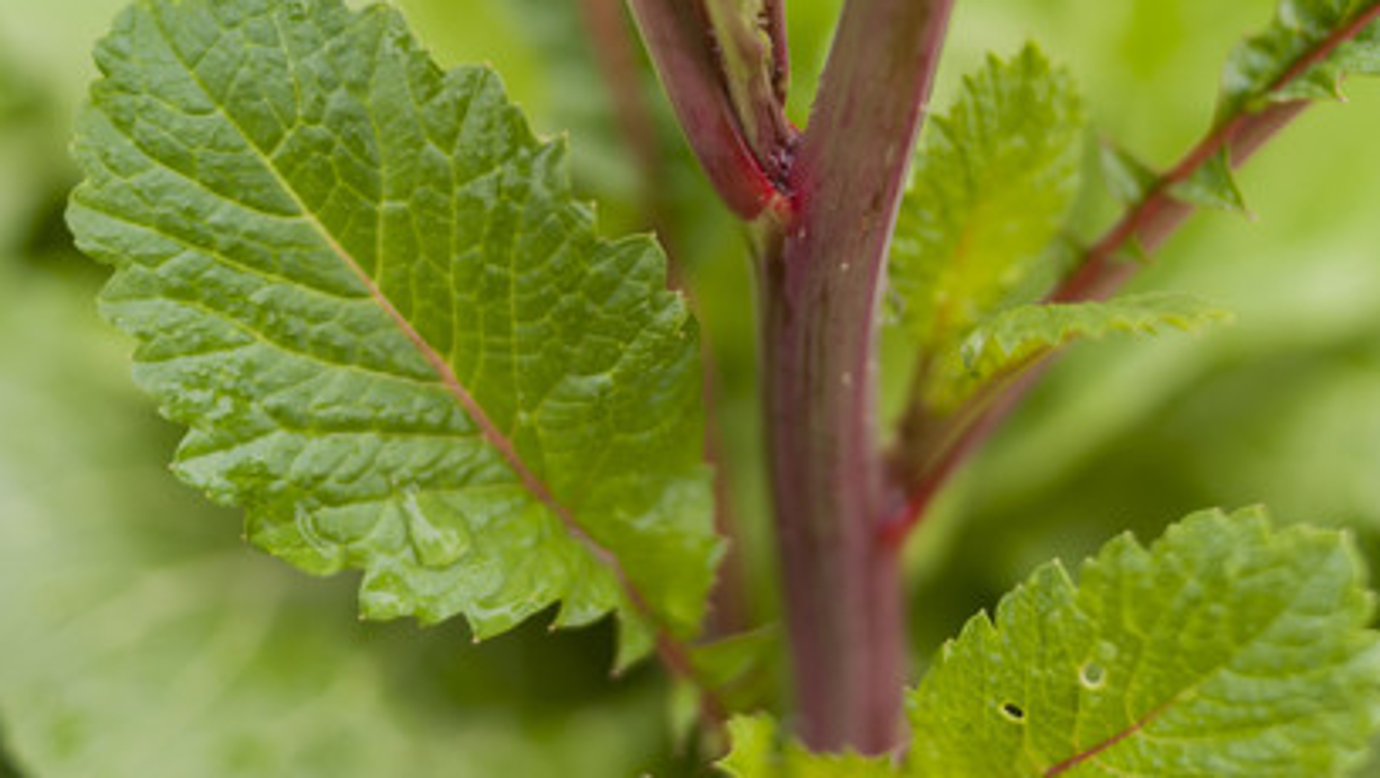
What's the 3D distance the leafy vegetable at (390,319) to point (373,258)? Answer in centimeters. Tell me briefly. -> Straight-line distance, the leafy vegetable at (390,319) to point (373,258): 0.7 centimeters.
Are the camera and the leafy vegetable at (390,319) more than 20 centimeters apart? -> Yes.
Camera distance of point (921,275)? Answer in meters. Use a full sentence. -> From the lens, point (921,275) is about 0.273 meters away.
